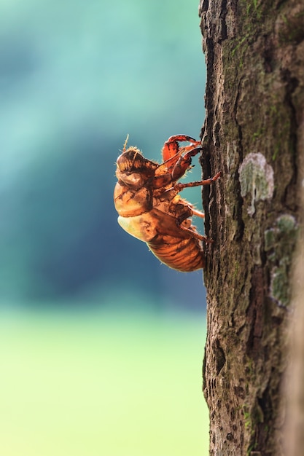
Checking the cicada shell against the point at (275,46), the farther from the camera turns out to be the cicada shell.
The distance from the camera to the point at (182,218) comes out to 193 mm.
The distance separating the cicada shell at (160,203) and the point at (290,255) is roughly 60 mm.
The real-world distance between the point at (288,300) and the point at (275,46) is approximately 48 mm.
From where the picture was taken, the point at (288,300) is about 140 mm away.
